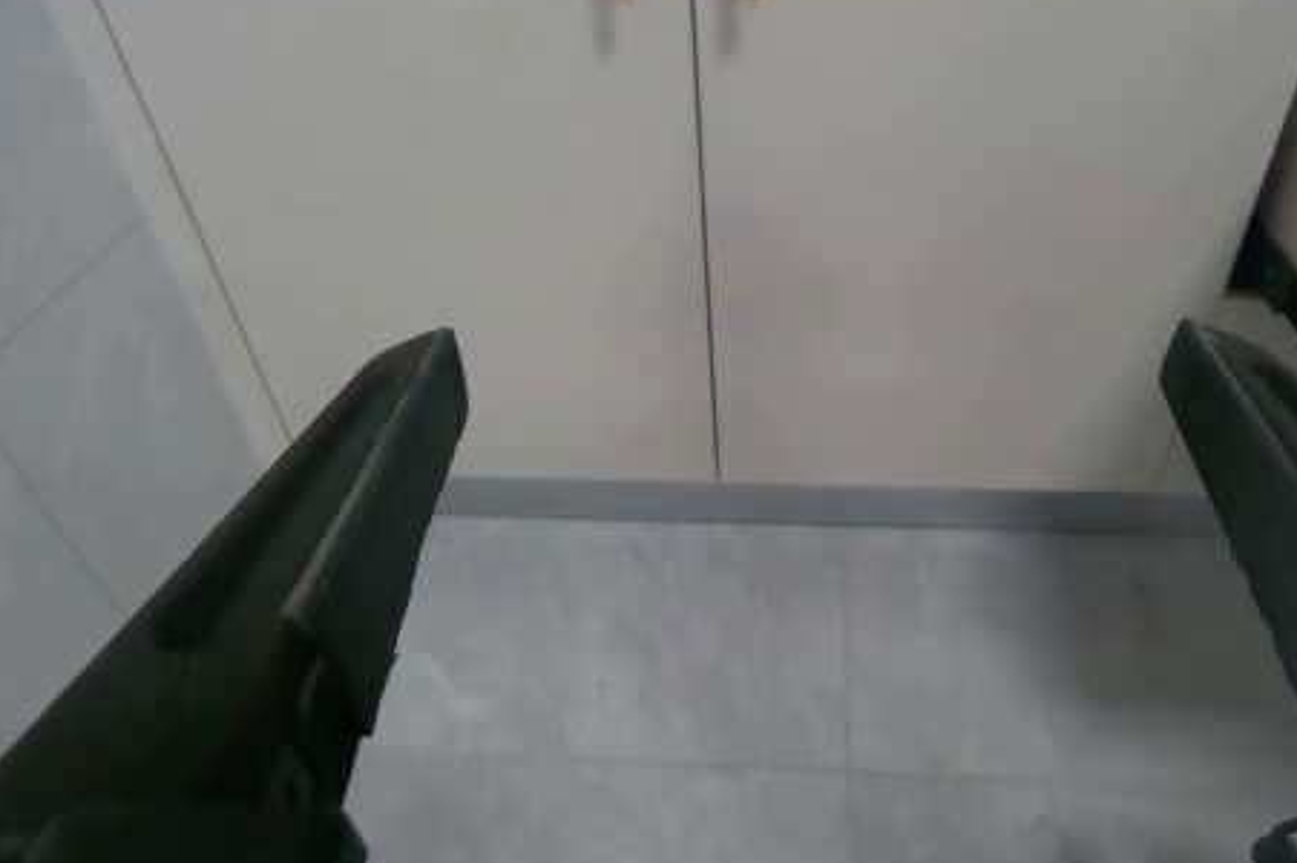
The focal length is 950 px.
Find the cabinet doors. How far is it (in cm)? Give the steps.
Position in the image: (987, 159)
Endpoints: (706, 179), (1258, 179)
Span in the image = 1258 - 706 = 552 px
Actual span ≈ 38.7 cm
Distance from the camera = focal length × actual span / span in the image = 950 × 38.7 / 552 = 66.6 cm
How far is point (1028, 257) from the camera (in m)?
0.70
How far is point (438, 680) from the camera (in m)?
0.84
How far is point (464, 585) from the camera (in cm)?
90.9
